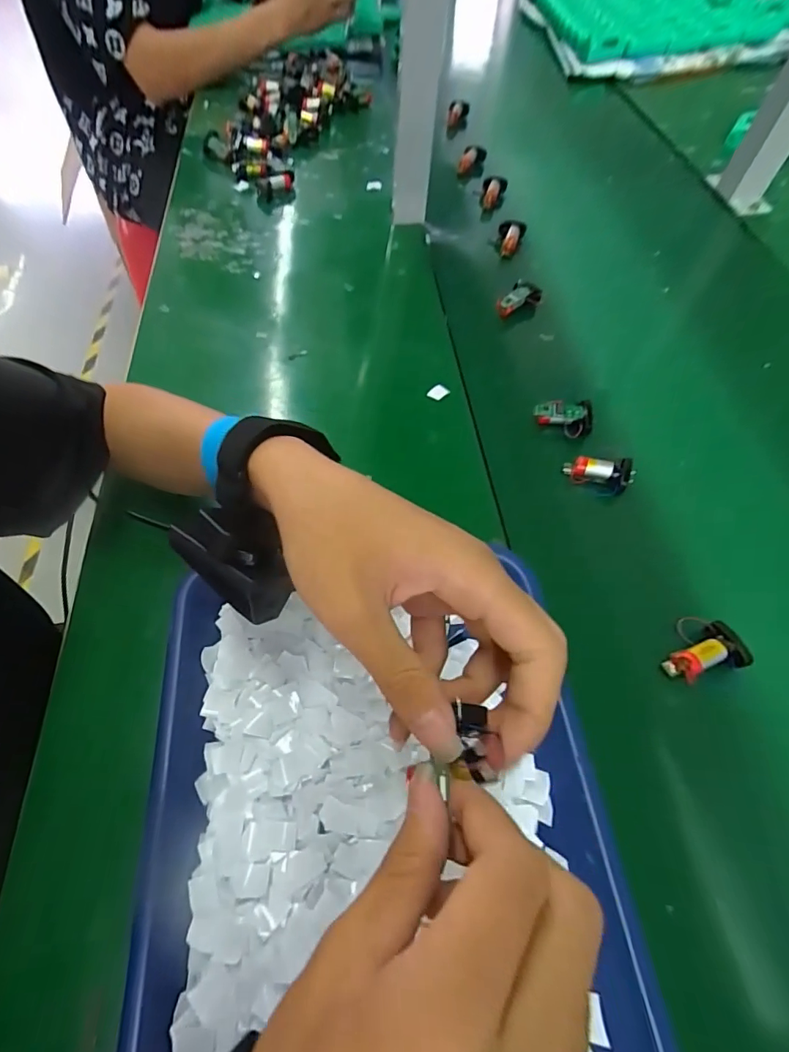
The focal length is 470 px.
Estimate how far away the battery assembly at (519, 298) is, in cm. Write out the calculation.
Endpoints: (501, 319), (536, 285)
Actual size ≈ 5.4 cm
Apparent size = √((536 − 501)² + (319 − 285)²) = 49 px
Depth = focal length × actual size ÷ apparent size = 470 × 5.4 ÷ 49 = 51.8 cm
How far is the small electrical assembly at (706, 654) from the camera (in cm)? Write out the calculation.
Endpoints: (660, 663), (752, 663)
Actual size ≈ 6.5 cm
Apparent size = 752 − 660 = 92 px
Depth = focal length × actual size ÷ apparent size = 470 × 6.5 ÷ 92 = 33.2 cm
